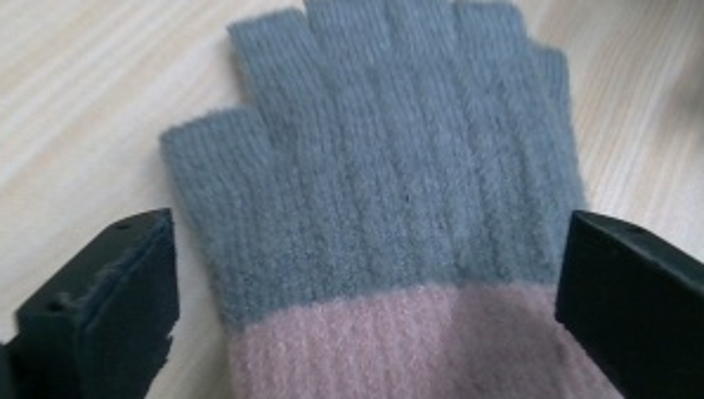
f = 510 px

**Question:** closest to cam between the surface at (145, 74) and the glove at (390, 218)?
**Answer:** The glove at (390, 218)

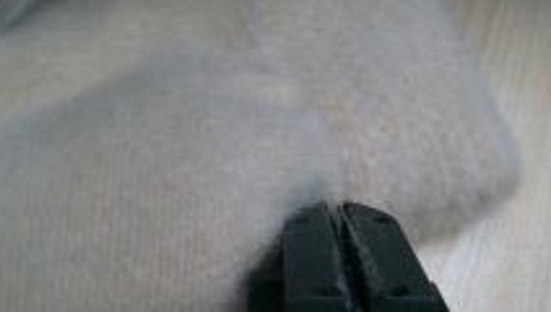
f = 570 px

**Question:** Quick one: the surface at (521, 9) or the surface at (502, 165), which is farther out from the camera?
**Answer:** The surface at (521, 9)

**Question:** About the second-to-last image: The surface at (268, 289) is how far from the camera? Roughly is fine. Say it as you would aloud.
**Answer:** Five inches

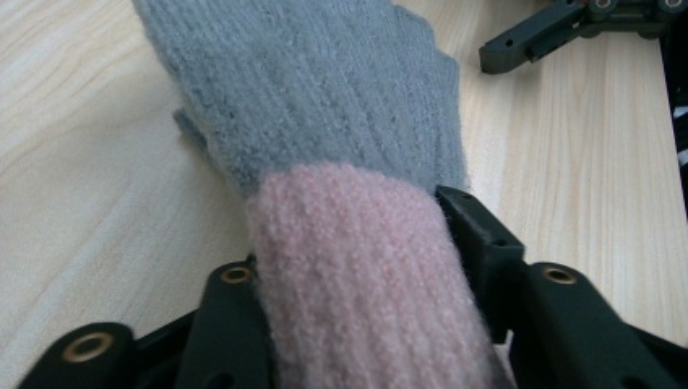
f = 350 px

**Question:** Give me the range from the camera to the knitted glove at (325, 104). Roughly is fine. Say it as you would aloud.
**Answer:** Three inches

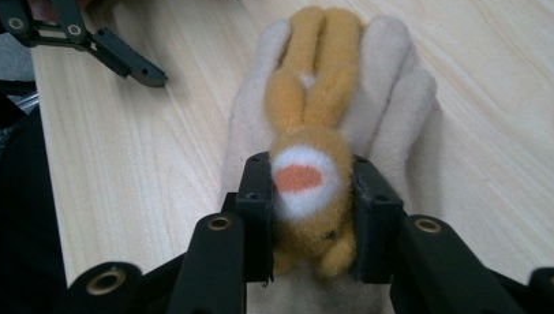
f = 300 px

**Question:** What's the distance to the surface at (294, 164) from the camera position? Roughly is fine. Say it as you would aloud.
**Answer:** Three inches

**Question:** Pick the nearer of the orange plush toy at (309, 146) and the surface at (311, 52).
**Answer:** The orange plush toy at (309, 146)

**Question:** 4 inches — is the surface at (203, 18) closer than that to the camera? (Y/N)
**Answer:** N

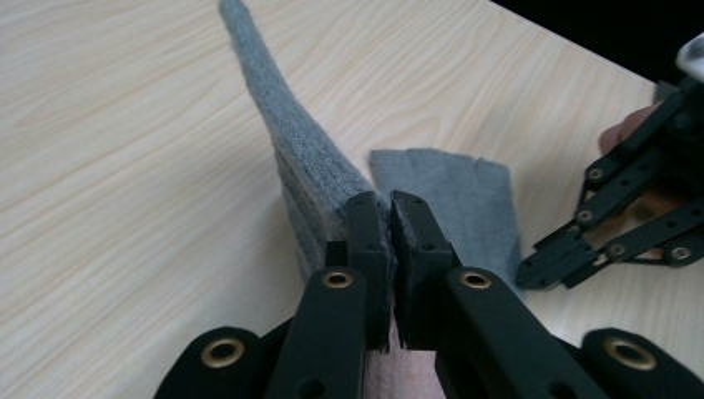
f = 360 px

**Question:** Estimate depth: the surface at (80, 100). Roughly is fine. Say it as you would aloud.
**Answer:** Nine inches

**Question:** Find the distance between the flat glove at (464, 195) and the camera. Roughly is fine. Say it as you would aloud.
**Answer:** Nine inches

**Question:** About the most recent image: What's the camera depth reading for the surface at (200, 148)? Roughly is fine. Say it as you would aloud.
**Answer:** Nine inches

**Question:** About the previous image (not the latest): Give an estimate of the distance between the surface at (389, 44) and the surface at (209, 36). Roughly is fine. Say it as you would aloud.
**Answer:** Five inches

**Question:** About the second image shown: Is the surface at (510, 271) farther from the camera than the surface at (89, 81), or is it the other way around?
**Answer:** The surface at (510, 271)

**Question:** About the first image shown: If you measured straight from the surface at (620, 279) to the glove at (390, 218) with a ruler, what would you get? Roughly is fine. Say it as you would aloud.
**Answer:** Two inches

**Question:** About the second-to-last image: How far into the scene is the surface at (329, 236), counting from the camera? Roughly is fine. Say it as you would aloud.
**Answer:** Three inches

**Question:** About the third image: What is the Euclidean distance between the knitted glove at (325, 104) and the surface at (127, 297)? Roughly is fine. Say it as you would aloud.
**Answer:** Three inches

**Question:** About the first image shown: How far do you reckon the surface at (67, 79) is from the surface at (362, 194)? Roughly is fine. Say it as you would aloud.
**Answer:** Four inches

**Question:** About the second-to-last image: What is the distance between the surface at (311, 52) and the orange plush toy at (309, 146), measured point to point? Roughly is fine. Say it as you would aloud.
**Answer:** Two inches

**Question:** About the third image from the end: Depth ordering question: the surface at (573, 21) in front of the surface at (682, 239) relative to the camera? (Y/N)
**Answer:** Y

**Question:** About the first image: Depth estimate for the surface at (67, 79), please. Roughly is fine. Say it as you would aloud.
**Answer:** Six inches

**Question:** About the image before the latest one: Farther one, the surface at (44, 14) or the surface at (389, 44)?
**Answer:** The surface at (44, 14)

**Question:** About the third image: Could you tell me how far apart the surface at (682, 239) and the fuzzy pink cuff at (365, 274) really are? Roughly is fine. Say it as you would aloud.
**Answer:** Eight inches

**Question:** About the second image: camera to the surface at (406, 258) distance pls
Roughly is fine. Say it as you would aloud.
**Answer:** Three inches

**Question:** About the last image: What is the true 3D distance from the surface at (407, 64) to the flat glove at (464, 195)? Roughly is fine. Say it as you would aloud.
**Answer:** Five inches

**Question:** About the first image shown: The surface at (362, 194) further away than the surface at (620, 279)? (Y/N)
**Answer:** Y

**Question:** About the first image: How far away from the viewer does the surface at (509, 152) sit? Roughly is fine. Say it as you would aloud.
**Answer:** Six inches

